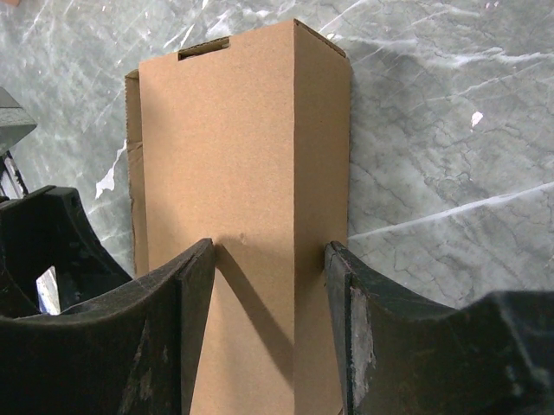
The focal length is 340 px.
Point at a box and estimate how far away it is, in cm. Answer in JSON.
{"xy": [239, 147], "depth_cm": 13.7}
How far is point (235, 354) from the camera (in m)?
0.148
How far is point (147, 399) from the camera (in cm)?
7.8
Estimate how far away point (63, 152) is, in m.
0.320
